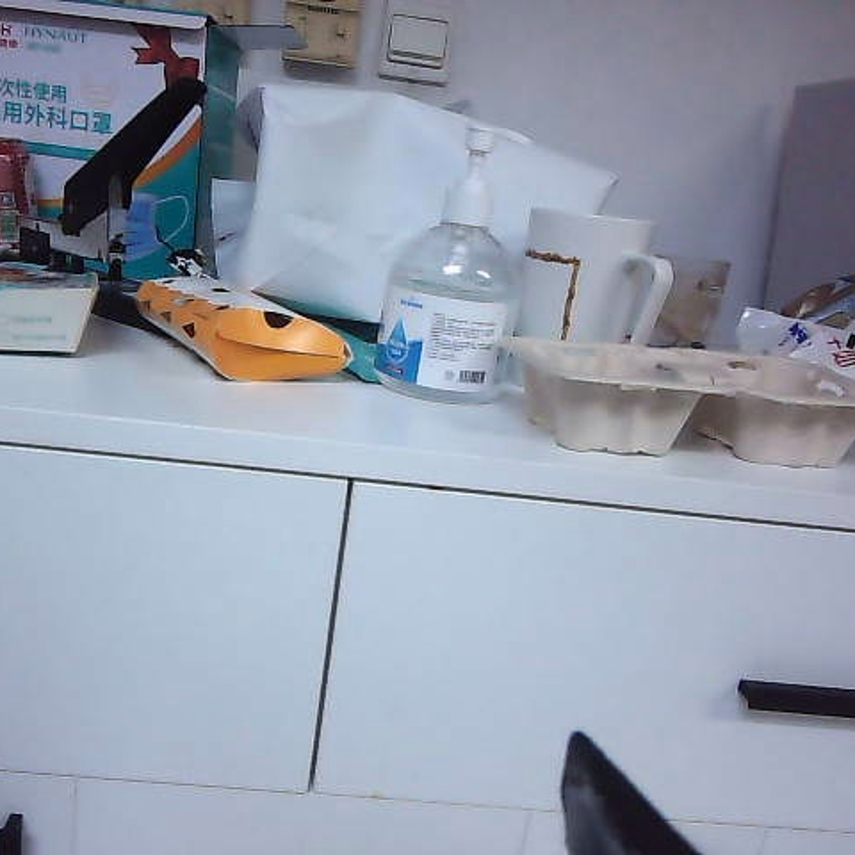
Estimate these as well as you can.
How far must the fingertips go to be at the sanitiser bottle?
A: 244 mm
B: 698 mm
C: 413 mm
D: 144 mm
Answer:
C
